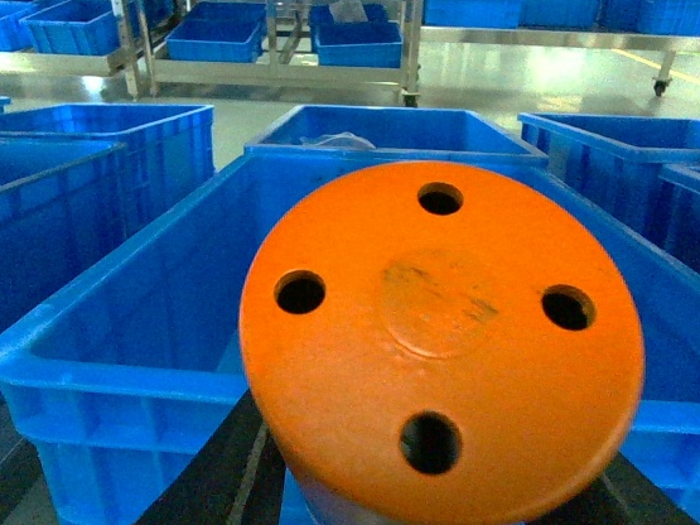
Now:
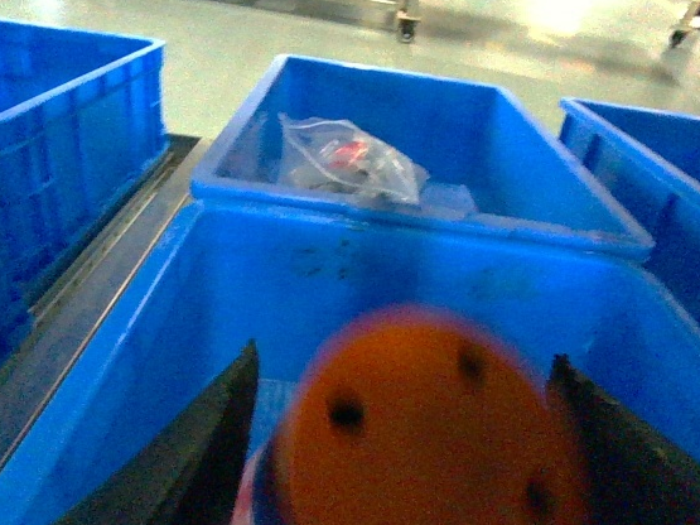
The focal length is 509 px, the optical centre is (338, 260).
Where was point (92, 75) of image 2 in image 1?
[171, 118]
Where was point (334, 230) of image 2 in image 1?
[335, 162]
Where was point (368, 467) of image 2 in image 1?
moved
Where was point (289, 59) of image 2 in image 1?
[305, 107]
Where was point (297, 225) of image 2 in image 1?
[310, 160]
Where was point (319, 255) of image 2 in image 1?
[326, 180]
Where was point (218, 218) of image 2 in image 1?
[262, 161]
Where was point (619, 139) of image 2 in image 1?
[555, 126]
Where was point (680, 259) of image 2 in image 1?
[595, 188]
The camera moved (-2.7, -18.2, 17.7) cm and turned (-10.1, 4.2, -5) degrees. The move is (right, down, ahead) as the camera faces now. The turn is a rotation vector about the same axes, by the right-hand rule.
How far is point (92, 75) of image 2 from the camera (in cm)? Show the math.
Match in image 1: (171, 118)
Lens distortion: small
Corrected for the turn = (171, 118) rotated by (10.1, -4.2, 5) degrees = (133, -8)
Parallax in y = -8 - 75 = -83 px
Pixels from centre = -8 - 260 = -268 px
Depth = (focal length × move down - pixels from centre × move ahead) / parallax = (509 × (-18.2) - (-268) × 17.7) / (-83) = (-9263.8 - (-4743.6)) / (-83) = -4520.2 / (-83) = 54.5 cm
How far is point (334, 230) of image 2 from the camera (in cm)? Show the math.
Match in image 1: (335, 162)
Lens distortion: small
Corrected for the turn = (335, 162) rotated by (10.1, -4.2, 5) degrees = (310, 63)
Parallax in y = 63 - 230 = -167 px
Pixels from centre = 63 - 260 = -197 px
Depth = (focal length × move down - pixels from centre × move ahead) / parallax = (509 × (-18.2) - (-197) × 17.7) / (-167) = (-9263.8 - (-3486.9)) / (-167) = -5776.9 / (-167) = 34.6 cm
